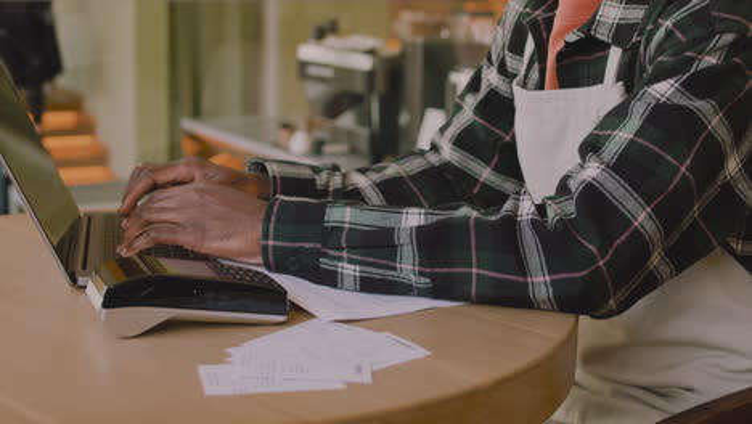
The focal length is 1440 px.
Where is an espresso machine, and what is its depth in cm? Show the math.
Pixel: (351, 93)
Edges: (331, 21), (373, 163)
Apparent size = sqrt((373 - 331)**2 + (163 - 21)**2) = 148 px
Real size ~ 42.0 cm
Depth = focal length * real size / apparent size = 1440 * 42.0 / 148 = 408.6 cm
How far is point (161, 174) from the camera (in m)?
2.209
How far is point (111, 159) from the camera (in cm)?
519.8
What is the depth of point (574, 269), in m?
1.851
